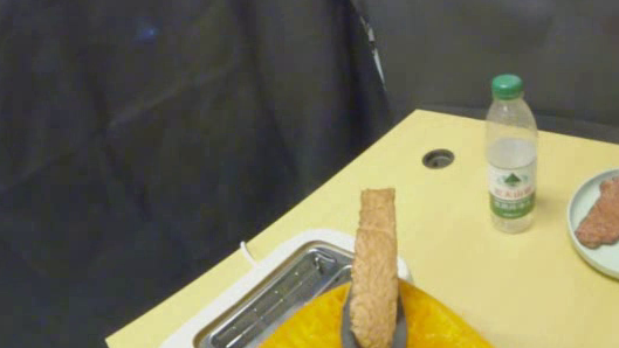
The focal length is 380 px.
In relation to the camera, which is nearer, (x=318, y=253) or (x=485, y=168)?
(x=318, y=253)

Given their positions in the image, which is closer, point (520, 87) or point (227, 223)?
point (520, 87)

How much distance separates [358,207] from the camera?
594 millimetres

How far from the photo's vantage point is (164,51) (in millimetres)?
634

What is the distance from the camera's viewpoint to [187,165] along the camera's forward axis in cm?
72.2

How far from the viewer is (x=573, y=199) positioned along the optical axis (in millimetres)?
398

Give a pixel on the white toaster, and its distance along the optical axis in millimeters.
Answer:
(258, 306), 291 millimeters

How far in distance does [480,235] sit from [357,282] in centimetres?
40.0

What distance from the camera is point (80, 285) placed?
2.115ft

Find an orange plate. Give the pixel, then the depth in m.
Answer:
(322, 347), 0.101 m

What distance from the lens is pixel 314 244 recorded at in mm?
325

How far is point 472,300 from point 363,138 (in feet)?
2.009

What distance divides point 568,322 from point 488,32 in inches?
22.10

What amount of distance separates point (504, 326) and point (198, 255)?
61.8cm

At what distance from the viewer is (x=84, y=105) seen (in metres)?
0.582

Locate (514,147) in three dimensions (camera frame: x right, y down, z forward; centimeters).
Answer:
(21.4, -2.8, 36.2)

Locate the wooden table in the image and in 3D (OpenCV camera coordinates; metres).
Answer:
[556,294], at (0.261, 0.164, 0.339)

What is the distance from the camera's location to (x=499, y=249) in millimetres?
427

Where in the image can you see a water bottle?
[511, 153]

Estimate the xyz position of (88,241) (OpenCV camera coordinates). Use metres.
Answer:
(-0.430, 0.157, 0.640)

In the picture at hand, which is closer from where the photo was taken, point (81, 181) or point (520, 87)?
point (520, 87)
